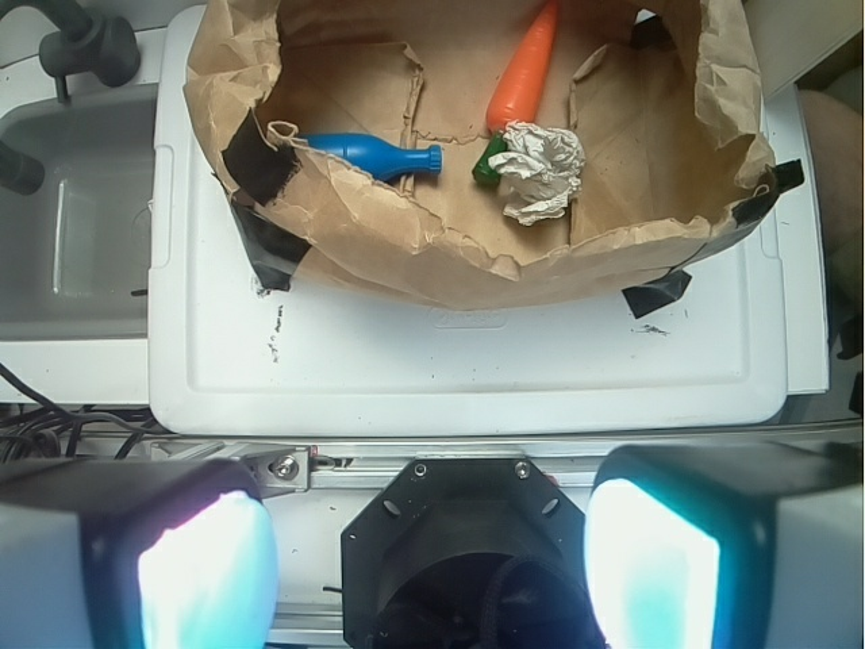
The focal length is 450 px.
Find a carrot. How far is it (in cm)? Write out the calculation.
Location: (526, 70)
Edges: (510, 62), (547, 75)
Size in pixels = √((547 − 510)² + (75 − 62)²) = 39 px
Real size ≈ 2.4 cm
Depth = focal length × real size / size in pixels = 450 × 2.4 / 39 = 27.7 cm
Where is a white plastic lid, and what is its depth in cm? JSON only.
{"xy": [460, 357], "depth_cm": 28.0}
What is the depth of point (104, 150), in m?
0.315
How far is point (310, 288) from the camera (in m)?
0.284
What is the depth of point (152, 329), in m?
0.285
